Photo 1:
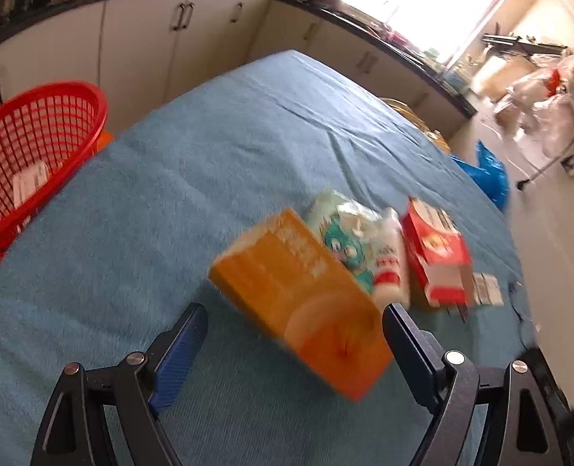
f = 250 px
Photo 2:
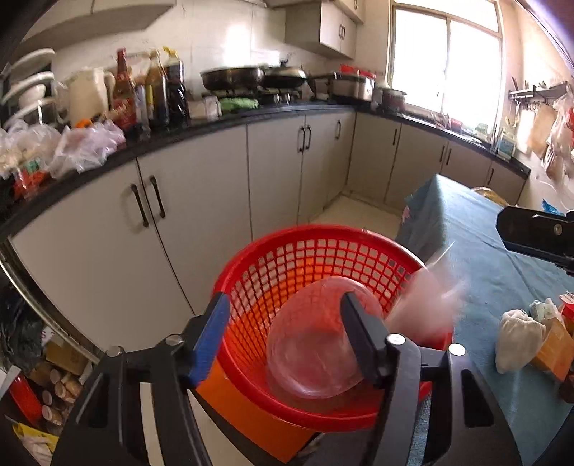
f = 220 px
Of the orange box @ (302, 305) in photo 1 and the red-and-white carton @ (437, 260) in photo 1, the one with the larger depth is the red-and-white carton.
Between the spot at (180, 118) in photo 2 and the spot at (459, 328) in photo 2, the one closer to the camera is the spot at (459, 328) in photo 2.
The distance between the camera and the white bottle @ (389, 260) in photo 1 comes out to 16 centimetres.
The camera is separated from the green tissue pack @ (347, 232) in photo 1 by 16 centimetres.
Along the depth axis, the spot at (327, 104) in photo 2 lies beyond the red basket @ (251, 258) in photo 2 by 88 centimetres.
